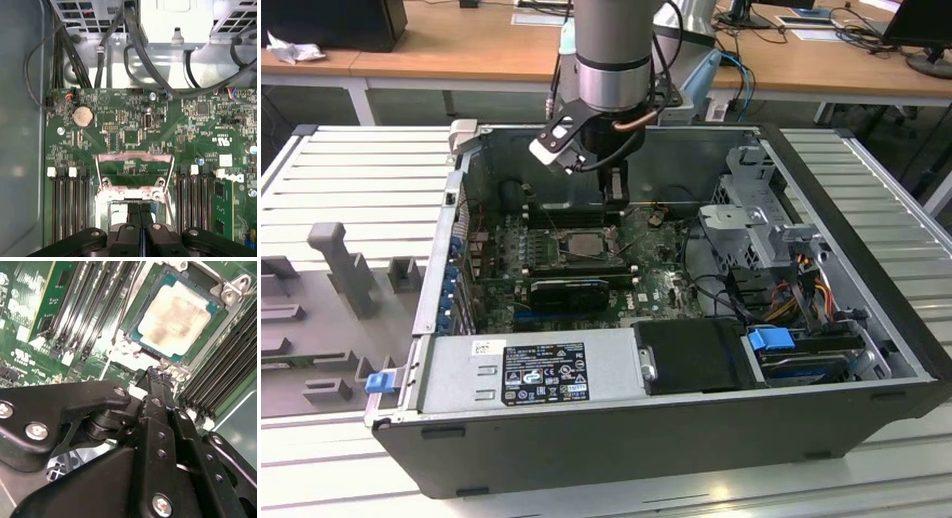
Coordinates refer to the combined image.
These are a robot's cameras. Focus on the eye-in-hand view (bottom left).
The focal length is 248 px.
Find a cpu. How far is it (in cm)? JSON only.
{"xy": [179, 313], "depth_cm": 17.6}
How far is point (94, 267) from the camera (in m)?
0.17
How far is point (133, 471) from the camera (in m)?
0.08
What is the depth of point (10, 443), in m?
0.06
